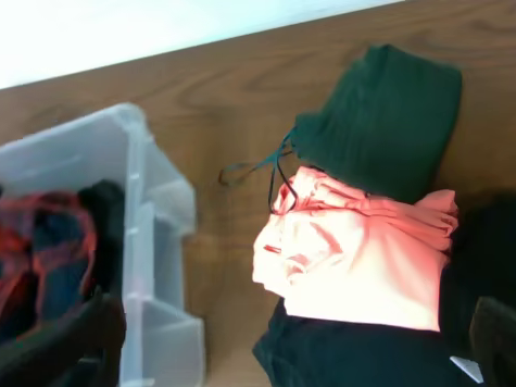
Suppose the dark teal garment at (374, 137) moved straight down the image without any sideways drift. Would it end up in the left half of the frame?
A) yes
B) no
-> B
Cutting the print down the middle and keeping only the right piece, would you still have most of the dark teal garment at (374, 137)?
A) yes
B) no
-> A
